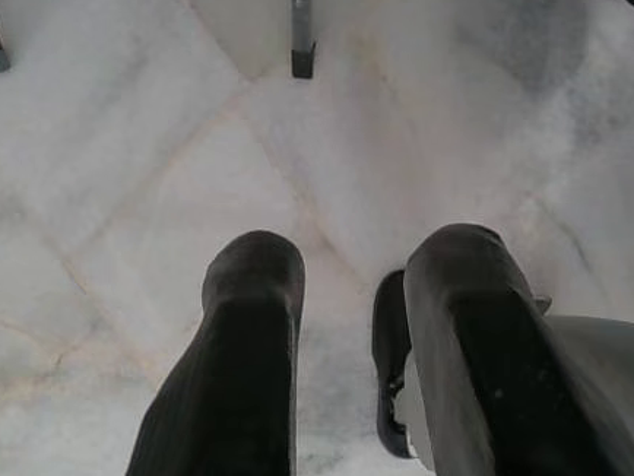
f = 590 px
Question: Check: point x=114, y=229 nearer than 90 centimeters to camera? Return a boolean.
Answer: True

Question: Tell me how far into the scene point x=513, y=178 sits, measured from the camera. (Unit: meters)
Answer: Somewhere near 0.602 meters.

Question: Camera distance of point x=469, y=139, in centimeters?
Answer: About 60.5 centimeters.

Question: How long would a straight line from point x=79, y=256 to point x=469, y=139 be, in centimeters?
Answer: Somewhere around 42.9 centimeters.

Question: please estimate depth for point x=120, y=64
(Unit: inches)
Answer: 24.3 inches.

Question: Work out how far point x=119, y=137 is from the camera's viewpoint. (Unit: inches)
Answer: 24.3 inches or so.

